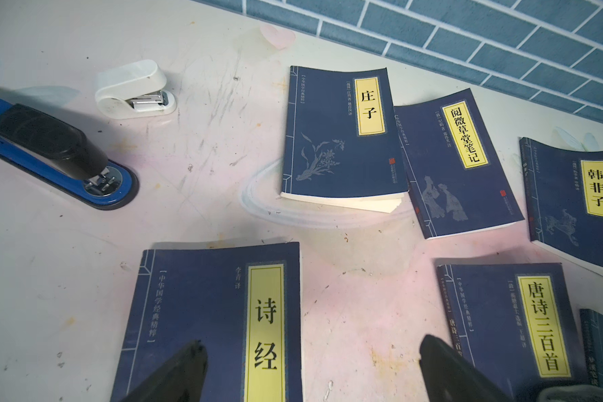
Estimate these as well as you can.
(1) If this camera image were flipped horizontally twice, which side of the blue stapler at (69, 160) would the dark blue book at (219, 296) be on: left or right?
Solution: right
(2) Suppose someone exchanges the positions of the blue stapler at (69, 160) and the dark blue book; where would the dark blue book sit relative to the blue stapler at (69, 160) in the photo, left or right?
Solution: left
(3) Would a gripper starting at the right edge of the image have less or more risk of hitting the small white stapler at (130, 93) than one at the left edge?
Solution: less
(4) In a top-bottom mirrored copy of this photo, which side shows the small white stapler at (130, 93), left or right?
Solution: left
